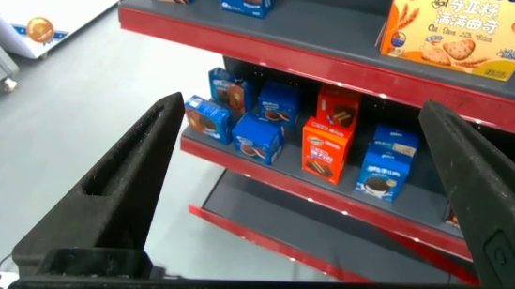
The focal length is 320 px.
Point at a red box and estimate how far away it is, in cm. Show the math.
Pixel: (339, 100)
Endpoints: (318, 103), (357, 112)
Apparent span = √((357 - 318)² + (112 - 103)²) = 40 px
Actual span ≈ 9.9 cm
Distance = focal length × actual span / apparent span = 320 × 9.9 / 40 = 79.2 cm
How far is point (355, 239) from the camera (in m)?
1.122
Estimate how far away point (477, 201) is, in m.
0.092
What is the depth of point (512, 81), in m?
0.426
